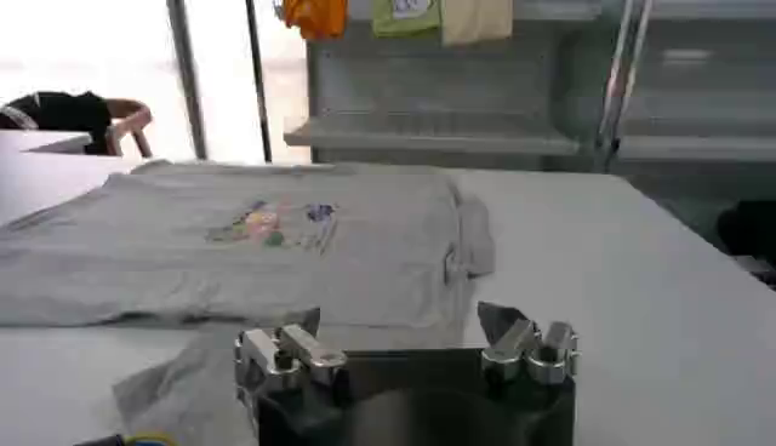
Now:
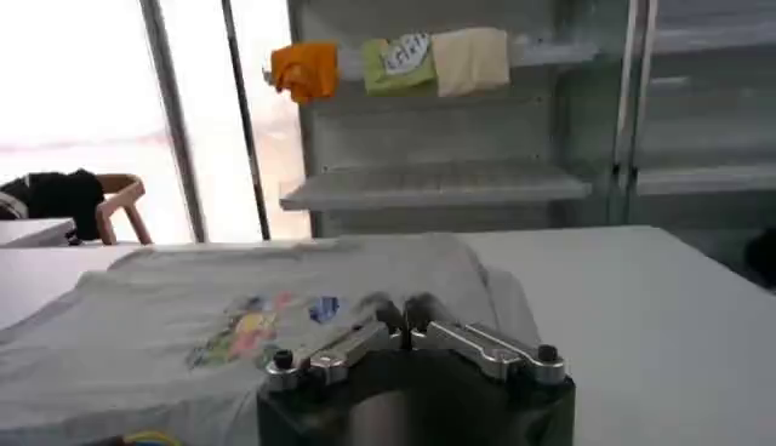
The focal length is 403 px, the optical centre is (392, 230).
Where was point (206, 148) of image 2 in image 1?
[213, 80]
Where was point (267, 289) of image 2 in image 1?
[271, 195]
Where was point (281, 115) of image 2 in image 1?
[289, 53]
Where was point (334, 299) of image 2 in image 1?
[328, 207]
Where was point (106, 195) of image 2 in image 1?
[113, 120]
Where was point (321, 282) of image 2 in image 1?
[319, 195]
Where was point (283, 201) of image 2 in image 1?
[286, 136]
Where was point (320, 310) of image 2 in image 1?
[317, 213]
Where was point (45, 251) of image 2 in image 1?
[69, 157]
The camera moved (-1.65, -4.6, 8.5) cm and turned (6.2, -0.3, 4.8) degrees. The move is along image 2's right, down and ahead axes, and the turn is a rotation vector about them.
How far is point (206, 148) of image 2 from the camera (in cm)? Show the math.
In image 1: (213, 80)
Lens distortion: small
Without the rotation = (213, 80) rotated by (-6.2, 0.3, -4.8) degrees = (211, 143)
Parallax in x = 211 - 206 = 5 px, too small to triangulate
Depth by eye ~ 185.2 cm
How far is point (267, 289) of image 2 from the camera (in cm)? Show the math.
In image 1: (271, 195)
Lens distortion: small
Without the rotation = (271, 195) rotated by (-6.2, 0.3, -4.8) degrees = (273, 249)
Parallax in y = 249 - 289 = -40 px
Pixels from centre = 249 - 230 = 19 px
Depth = (focal length * move down - pixels from centre * move ahead) / parallax = (403 * (-4.6) - 19 * 8.5) / (-40) = (-1853.8 - 161.5) / (-40) = -2015.3 / (-40) = 50.4 cm
